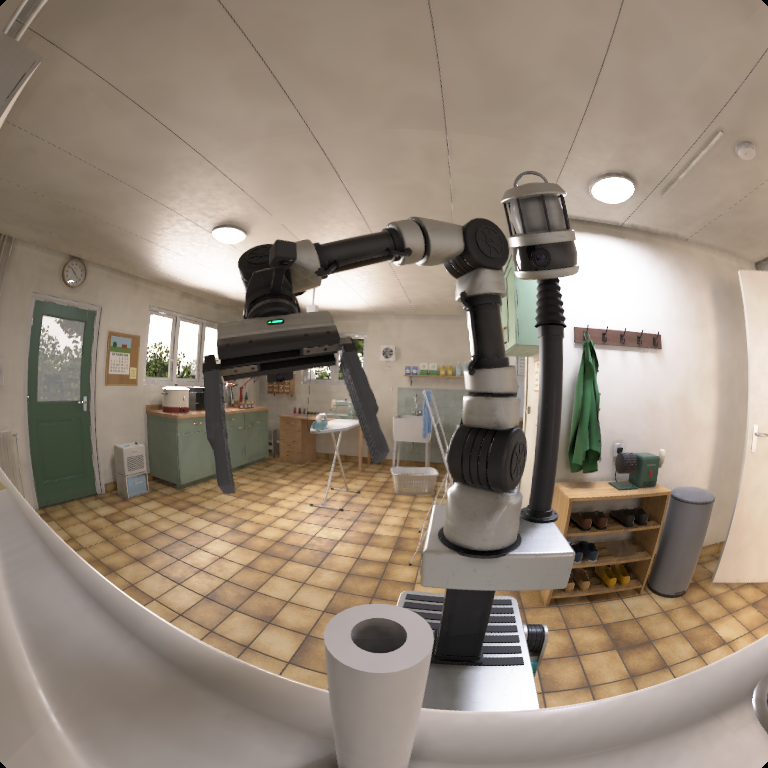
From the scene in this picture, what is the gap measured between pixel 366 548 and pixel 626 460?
78.47 inches

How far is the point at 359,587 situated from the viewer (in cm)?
181.3

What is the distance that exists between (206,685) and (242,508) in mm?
3099

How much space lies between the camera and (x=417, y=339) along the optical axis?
204.78 inches

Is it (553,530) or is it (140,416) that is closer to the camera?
(553,530)

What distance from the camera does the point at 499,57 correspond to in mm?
688

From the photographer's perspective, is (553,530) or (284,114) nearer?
(553,530)

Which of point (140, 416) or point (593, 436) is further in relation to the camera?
point (140, 416)

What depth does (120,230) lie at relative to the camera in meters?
1.83

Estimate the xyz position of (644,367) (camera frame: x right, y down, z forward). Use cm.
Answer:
(171.6, -10.9, 165.9)

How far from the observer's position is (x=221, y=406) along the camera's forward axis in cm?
27.1

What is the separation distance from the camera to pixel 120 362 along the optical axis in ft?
9.26

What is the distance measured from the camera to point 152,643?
282 mm

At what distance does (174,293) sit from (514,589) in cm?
462.4

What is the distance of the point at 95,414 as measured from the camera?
2.50 meters

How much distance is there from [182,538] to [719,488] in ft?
14.18

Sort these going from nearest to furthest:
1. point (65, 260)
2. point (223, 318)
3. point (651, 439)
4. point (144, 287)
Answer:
point (651, 439), point (65, 260), point (144, 287), point (223, 318)

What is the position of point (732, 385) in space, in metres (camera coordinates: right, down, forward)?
(2.665, 0.011, 1.450)

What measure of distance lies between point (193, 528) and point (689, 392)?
406.3 centimetres

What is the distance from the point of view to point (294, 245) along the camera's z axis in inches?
12.09

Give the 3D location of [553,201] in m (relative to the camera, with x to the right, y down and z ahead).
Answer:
(0.336, -0.361, 0.512)

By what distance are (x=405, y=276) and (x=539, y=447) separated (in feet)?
10.02

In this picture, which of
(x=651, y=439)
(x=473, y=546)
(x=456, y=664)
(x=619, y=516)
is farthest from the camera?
(x=651, y=439)
